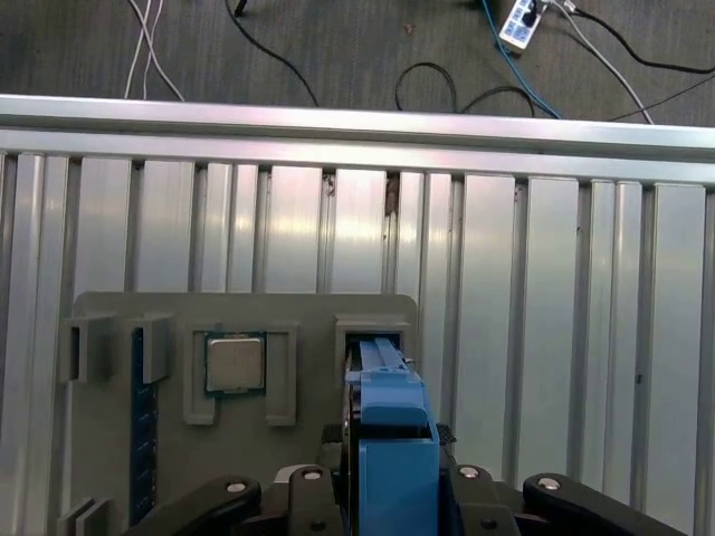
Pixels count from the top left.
Prompt: Depth to point (124, 26), please. (Unit: centimeters)
Response: Somewhere near 112.9 centimetres.

Prompt: From this vantage point, how far off is the floor at (336, 45)? (Unit: centimeters)
Response: 112.0 centimetres from the camera.

Prompt: Please report the distance between the lens and point (117, 72). (Unit: centimeters)
Response: Estimated at 112.8 centimetres.

Prompt: what depth is point (474, 134) at
(Unit: centimeters)
Response: Somewhere near 27.4 centimetres.

Prompt: how far is the floor at (336, 45) from the processor chip at (235, 363) in real life
(Unit: centimeters)
Response: Roughly 107.1 centimetres.

Prompt: what depth is the processor chip at (235, 363) at
(Unit: centimeters)
Response: 25.5 centimetres or so.

Prompt: How far does point (124, 26) sit from point (417, 307)? (Unit: centimeters)
Response: It's about 125.3 centimetres.

Prompt: Is distance camera to point (506, 340) smaller than 50 centimetres?
Response: Yes.

